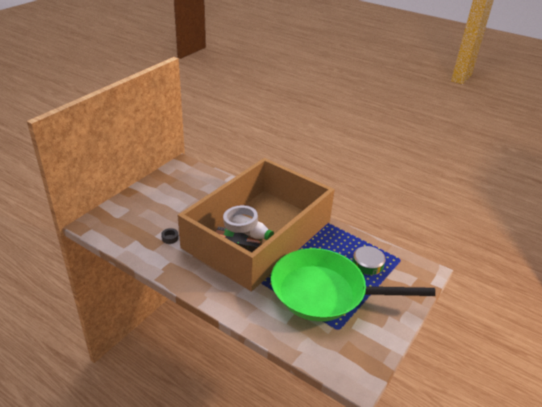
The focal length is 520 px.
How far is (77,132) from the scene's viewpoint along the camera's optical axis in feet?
4.695

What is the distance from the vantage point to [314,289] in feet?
4.472

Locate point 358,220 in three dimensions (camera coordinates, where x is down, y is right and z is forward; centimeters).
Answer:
(8.3, 43.9, 263.6)

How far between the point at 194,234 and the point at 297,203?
0.383 m

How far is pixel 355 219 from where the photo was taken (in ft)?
8.662

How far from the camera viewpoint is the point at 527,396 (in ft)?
6.166

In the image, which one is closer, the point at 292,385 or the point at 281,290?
the point at 281,290

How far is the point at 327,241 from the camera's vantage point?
152.1 centimetres

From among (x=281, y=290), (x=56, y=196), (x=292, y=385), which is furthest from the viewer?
(x=292, y=385)

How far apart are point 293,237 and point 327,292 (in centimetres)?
17.8

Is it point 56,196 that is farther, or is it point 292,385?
point 292,385

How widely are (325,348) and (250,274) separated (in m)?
0.258

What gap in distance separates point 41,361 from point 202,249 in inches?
36.79

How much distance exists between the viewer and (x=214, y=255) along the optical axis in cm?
137.9

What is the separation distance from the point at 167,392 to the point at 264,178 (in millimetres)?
826

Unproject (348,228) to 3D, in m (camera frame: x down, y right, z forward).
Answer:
(0.076, 0.233, 1.574)

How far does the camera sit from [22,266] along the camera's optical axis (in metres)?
2.270

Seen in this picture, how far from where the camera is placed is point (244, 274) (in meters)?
1.335

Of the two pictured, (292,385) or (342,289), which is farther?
(292,385)

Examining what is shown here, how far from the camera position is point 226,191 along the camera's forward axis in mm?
1525

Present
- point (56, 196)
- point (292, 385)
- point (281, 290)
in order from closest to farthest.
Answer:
point (281, 290)
point (56, 196)
point (292, 385)

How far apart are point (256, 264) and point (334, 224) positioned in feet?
1.211

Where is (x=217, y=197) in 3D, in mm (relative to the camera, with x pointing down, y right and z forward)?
(-17, -154, 1499)
